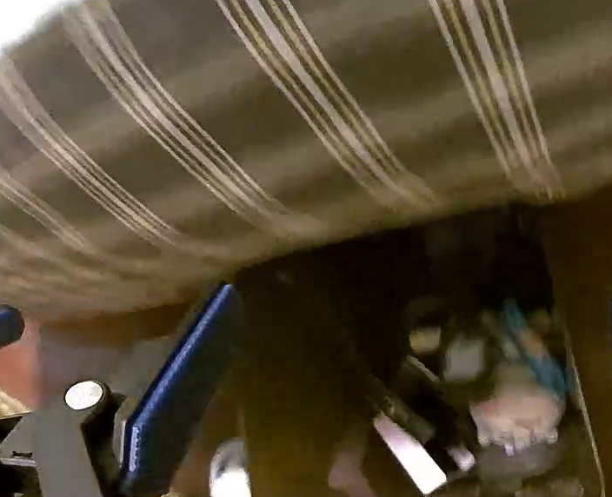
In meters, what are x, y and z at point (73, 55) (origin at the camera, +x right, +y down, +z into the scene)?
(-0.058, -0.042, 0.114)

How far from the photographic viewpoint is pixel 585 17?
9.3cm

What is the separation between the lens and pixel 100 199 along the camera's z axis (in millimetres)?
167

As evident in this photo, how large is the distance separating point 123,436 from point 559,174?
15.0cm

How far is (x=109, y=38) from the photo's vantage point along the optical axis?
109 mm

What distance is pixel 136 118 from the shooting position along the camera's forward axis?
0.428ft

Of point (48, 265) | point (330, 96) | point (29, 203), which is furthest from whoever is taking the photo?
point (48, 265)

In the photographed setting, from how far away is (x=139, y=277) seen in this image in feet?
0.77

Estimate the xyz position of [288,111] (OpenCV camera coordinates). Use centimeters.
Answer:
(-0.5, -3.2, 12.6)

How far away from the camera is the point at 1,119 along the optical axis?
13.7cm

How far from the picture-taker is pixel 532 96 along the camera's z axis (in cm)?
11.9

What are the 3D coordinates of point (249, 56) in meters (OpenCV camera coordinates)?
(-0.013, -0.041, 0.111)

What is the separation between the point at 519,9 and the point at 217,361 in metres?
0.09

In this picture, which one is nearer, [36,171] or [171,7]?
[171,7]

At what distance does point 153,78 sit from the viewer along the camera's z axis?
11.8 centimetres

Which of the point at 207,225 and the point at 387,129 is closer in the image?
the point at 387,129

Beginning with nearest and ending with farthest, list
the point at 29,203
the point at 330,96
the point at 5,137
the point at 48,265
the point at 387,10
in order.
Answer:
the point at 387,10 → the point at 330,96 → the point at 5,137 → the point at 29,203 → the point at 48,265

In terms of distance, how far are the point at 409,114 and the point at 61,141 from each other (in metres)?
0.10

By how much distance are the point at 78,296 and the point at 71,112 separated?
177 millimetres

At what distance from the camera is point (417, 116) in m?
0.13

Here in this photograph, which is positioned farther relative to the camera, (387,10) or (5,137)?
(5,137)

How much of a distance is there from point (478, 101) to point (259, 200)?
0.07 meters

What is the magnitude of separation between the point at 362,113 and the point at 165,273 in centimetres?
13.4
